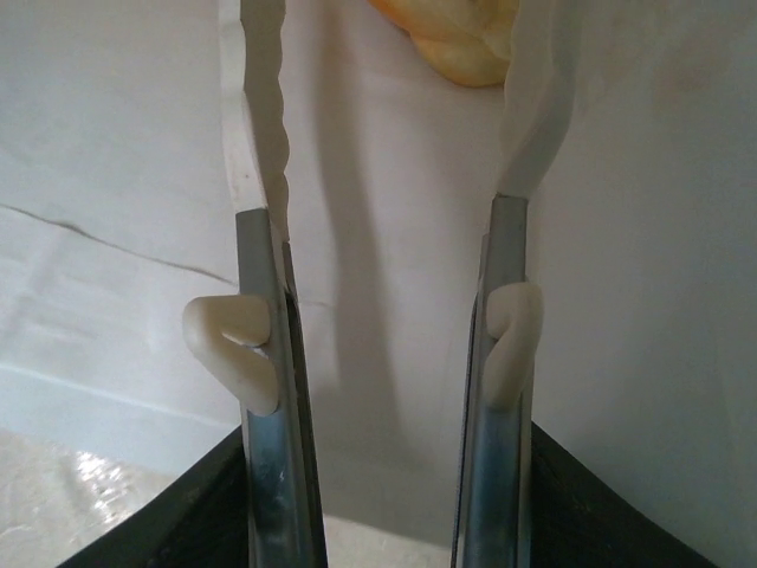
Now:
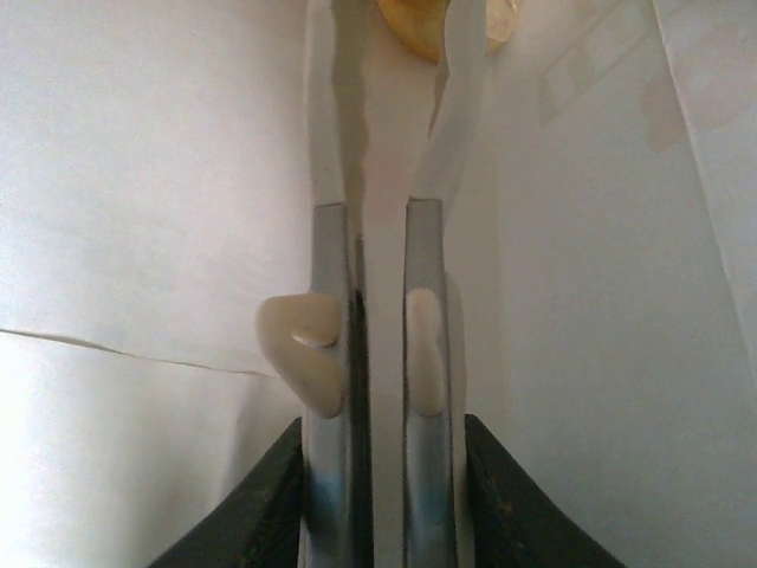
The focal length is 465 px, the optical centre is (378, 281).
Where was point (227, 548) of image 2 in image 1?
on the gripper
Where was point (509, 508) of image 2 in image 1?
on the gripper
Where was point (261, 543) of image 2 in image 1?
on the gripper
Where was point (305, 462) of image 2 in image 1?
on the gripper
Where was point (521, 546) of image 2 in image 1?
on the gripper
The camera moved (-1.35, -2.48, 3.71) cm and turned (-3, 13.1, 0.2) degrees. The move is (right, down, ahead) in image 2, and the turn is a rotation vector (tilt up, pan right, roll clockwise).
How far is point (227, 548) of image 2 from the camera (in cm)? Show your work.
Match in image 1: it moves with the camera, so can't triangulate
Estimated depth ~ 5.5 cm
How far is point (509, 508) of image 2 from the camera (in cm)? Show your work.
Match in image 1: it moves with the camera, so can't triangulate
Estimated depth ~ 6.3 cm
